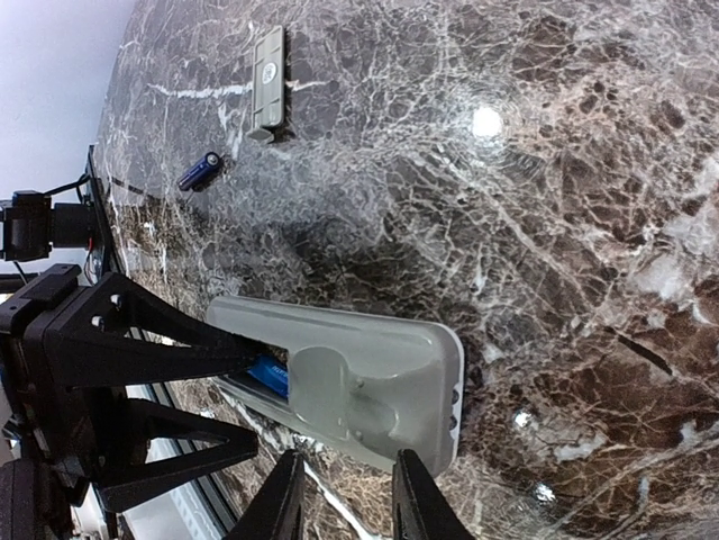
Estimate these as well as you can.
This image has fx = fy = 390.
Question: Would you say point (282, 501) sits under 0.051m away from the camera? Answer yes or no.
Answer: No.

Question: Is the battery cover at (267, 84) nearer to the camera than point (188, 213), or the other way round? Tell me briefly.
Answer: Should be the battery cover at (267, 84).

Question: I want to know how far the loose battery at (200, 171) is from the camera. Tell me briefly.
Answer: Approximately 0.20m.

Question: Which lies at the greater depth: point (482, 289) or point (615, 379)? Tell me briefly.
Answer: My answer is point (482, 289).

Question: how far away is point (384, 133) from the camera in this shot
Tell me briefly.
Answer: Looks like 0.13m.

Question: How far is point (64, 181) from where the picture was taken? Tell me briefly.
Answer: Roughly 0.56m.

